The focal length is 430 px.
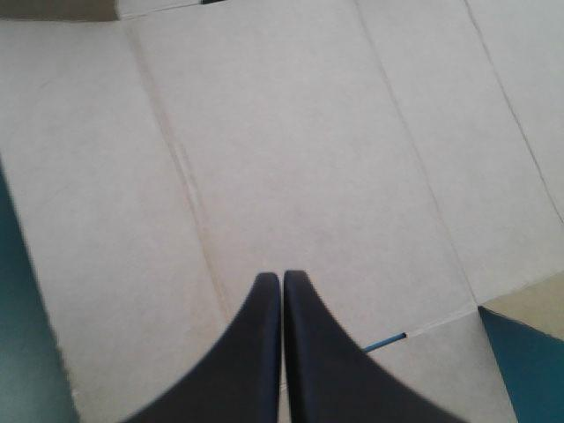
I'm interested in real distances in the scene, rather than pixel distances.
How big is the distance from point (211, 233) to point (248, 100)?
102 millimetres

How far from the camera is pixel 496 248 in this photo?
33.8 centimetres

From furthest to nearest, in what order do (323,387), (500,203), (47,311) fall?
(500,203)
(47,311)
(323,387)

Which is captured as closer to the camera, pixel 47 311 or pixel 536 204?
pixel 47 311

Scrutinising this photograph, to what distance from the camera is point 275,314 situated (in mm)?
93

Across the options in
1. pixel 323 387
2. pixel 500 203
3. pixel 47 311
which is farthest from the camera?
pixel 500 203

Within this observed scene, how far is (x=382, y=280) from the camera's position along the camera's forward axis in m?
0.316

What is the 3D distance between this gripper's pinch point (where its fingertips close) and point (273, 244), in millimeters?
187

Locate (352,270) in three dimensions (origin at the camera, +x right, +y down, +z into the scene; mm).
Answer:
(53, 58, 313)

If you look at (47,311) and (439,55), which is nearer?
(47,311)

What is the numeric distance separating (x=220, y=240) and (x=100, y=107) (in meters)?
0.123

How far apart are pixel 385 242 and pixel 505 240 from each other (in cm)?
9.9

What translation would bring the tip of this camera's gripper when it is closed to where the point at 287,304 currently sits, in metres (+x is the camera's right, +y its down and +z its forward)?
(0.000, -0.006, -0.023)

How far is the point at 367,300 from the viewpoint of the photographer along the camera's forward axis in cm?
31.1

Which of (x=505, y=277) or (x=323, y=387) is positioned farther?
(x=505, y=277)

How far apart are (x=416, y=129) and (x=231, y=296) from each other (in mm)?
191

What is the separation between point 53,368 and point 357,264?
20.6 centimetres

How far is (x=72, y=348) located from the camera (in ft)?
0.889

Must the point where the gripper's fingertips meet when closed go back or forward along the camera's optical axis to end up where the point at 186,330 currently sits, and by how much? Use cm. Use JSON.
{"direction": "forward", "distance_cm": 16.5}

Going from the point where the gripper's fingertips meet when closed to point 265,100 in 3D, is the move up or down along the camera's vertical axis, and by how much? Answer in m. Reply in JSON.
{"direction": "up", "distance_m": 0.099}

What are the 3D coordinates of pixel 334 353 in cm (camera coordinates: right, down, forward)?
(1.0, 2.9, 7.7)

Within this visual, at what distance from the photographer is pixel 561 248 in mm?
349

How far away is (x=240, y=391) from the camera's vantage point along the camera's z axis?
0.066 m

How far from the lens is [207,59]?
32.2cm

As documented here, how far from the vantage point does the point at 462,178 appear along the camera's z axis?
0.344 m

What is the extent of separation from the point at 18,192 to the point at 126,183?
66 mm

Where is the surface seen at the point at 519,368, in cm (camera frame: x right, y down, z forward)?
(16.3, 12.1, 29.7)
